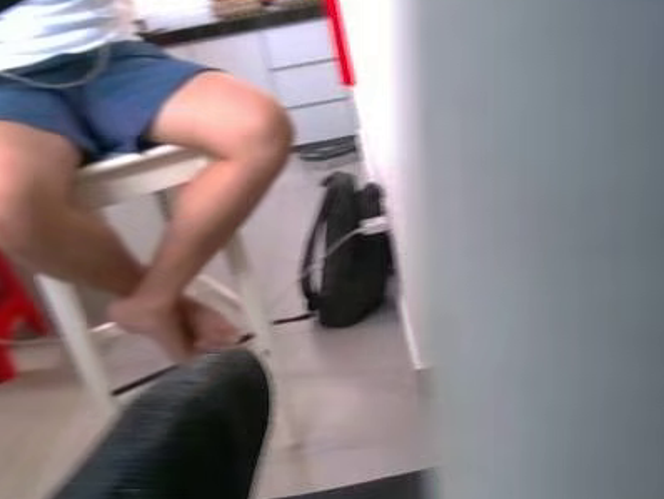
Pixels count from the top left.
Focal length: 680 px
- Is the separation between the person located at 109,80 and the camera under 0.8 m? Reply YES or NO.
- NO
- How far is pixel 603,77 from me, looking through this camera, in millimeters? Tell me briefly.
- Pixel 603,77 appears at a camera distance of 84 mm.
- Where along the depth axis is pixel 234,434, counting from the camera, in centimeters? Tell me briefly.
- In this image, the depth of pixel 234,434 is roughly 8.3 cm.
